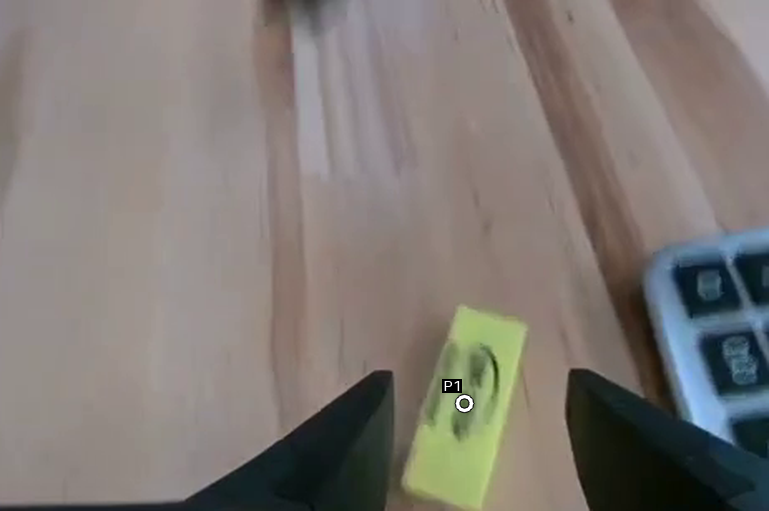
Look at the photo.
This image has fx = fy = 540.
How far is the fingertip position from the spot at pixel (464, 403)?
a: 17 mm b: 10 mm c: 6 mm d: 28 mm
d

